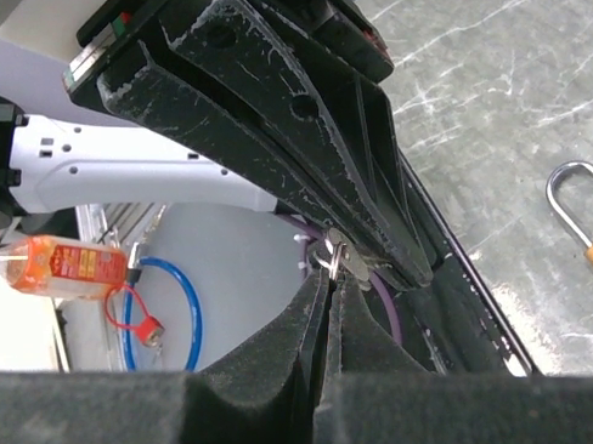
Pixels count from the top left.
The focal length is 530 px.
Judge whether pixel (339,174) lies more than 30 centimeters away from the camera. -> No.
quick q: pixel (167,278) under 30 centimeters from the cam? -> No.
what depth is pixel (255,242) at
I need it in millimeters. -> 668 millimeters.
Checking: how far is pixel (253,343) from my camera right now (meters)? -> 0.093 meters.
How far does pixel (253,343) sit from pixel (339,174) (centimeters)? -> 8.6 centimeters.
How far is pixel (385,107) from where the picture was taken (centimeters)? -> 20.5 centimeters.
